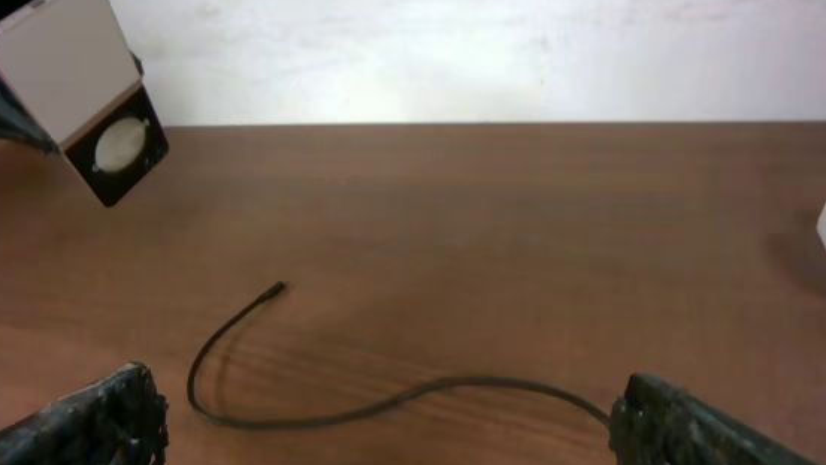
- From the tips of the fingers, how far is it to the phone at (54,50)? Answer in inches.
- 11.0 inches
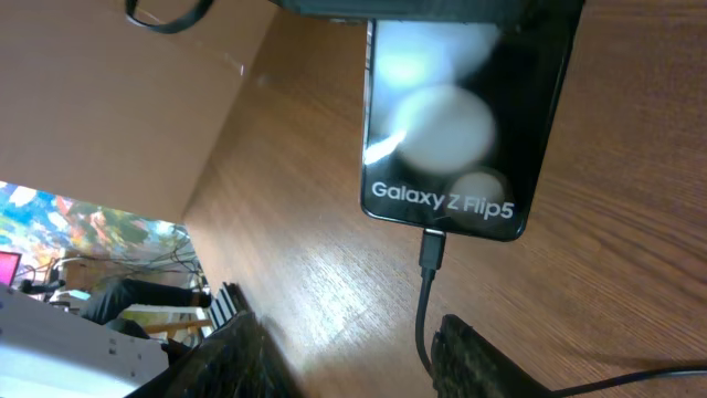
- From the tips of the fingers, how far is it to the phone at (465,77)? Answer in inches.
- 3.8 inches
